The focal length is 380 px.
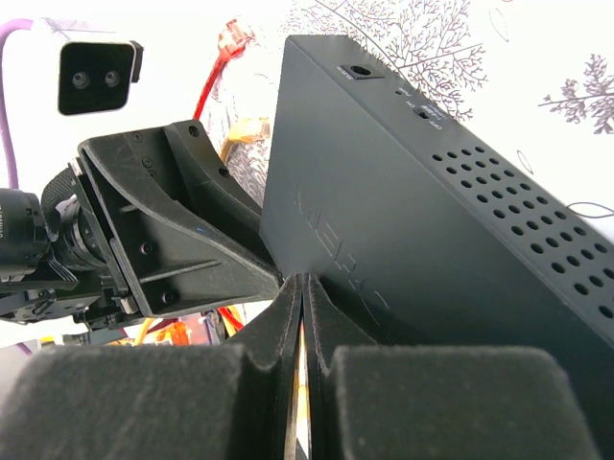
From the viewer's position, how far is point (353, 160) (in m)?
0.109

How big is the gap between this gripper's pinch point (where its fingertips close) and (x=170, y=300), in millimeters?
90

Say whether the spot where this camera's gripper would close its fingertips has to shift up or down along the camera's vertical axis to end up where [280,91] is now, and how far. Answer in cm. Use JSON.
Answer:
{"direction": "up", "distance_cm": 7.2}

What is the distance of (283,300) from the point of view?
0.111 metres

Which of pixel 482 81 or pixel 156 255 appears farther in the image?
pixel 156 255

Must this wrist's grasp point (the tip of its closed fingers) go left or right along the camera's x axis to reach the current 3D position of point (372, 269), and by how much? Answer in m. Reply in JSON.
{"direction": "right", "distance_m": 0.021}

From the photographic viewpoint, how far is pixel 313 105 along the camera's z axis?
12.1 centimetres

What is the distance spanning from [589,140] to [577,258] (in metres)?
0.025

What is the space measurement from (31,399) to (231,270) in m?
0.154

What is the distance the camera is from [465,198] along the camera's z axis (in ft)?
0.259

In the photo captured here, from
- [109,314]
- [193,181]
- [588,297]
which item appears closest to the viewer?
[588,297]

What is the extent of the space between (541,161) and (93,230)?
20.9 centimetres

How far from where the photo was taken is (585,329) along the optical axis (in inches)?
2.46

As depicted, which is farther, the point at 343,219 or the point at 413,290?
the point at 343,219

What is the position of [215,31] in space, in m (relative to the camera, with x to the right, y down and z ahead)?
(-0.063, -0.138, 0.254)

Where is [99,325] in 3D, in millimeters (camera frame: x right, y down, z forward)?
(-232, 102, 417)

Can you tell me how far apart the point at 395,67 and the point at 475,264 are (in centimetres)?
7.3

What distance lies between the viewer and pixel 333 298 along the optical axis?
138 mm

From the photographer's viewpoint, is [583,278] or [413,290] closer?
[583,278]

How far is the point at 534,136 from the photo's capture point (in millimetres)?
87

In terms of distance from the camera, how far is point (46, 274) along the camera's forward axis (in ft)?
0.888

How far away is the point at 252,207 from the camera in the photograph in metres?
0.211

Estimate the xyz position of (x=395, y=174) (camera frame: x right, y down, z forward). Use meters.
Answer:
(0.022, -0.015, 0.095)

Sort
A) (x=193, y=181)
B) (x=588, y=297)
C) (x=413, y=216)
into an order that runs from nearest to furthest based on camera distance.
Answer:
(x=588, y=297), (x=413, y=216), (x=193, y=181)

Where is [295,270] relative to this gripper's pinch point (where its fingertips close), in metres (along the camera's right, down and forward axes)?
(-0.004, -0.003, 0.016)

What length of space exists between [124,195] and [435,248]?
150 millimetres

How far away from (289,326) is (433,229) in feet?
0.136
